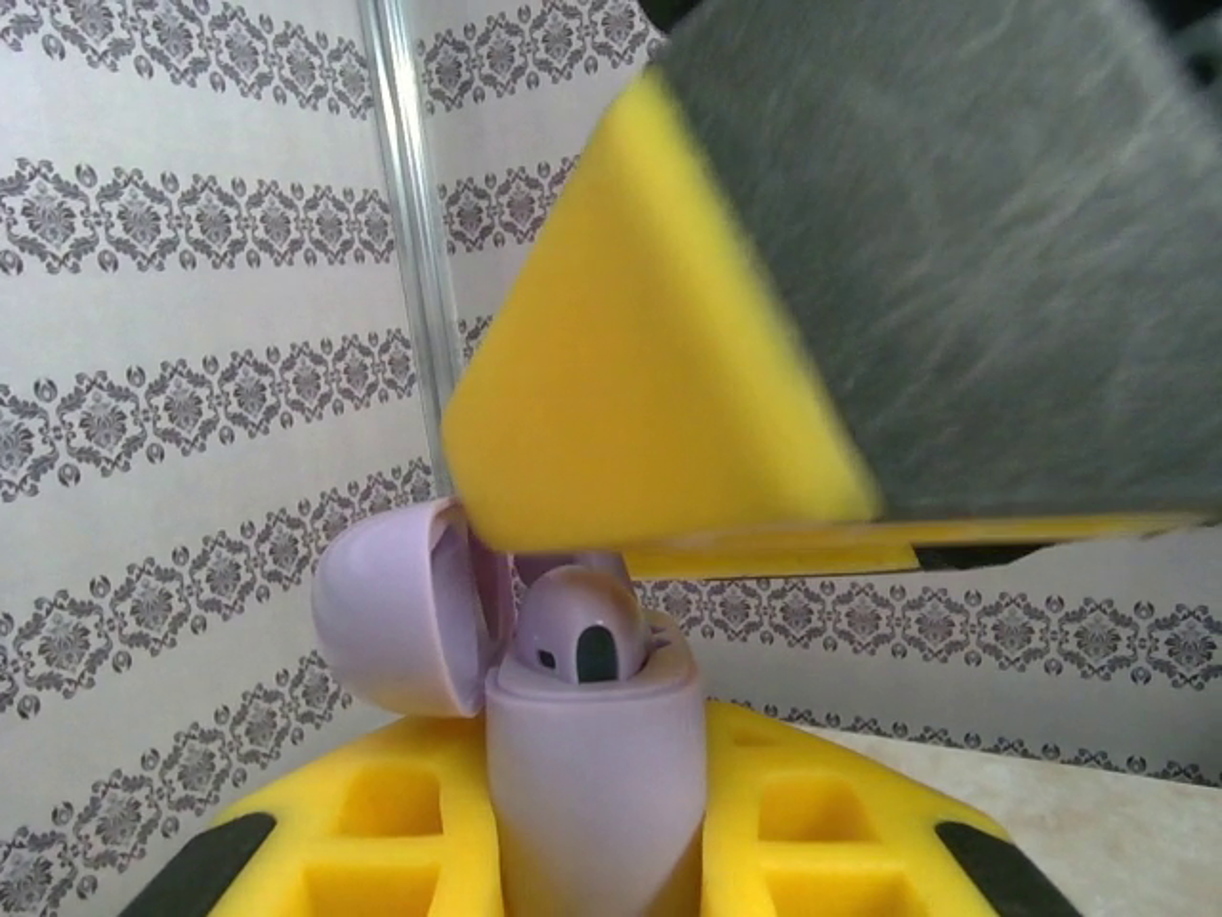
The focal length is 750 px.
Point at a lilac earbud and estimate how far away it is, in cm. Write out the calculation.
Position in the image: (583, 629)
Edges: (519, 611), (649, 640)
Size in pixels = √((649 - 519)² + (640 - 611)²) = 133 px
Real size ≈ 1.4 cm
Depth = focal length · real size / size in pixels = 750 · 1.4 / 133 = 7.9 cm
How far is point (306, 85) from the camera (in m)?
0.656
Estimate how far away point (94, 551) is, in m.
0.499
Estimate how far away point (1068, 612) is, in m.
0.594
